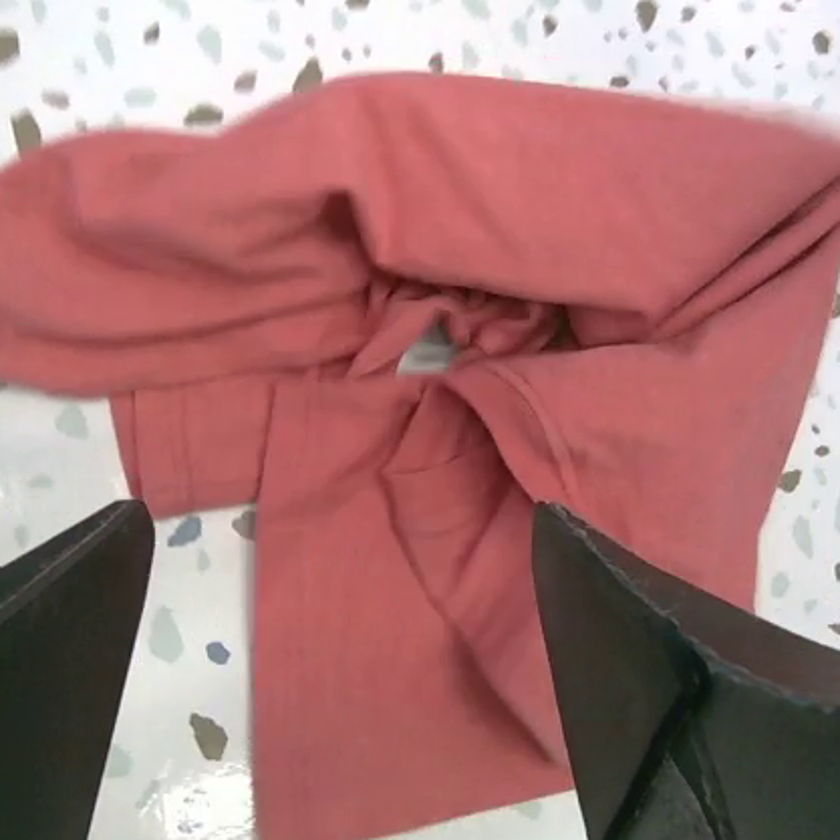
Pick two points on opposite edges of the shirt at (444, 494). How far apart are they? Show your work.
Actual size ≈ 31.1 cm
Edges: (353, 77), (512, 805)
Apparent size = √((512 − 353)² + (805 − 77)²) = 745 px
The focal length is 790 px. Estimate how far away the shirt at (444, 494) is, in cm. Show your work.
Distance from the camera = focal length × actual size / apparent size = 790 × 31.1 / 745 = 33.0 cm
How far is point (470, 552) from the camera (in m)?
0.334
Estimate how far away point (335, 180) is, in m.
0.307
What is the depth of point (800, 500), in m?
0.418
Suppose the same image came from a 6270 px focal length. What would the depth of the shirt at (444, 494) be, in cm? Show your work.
Distance from the camera = focal length × actual size / apparent size = 6270 × 31.1 / 745 = 261.7 cm
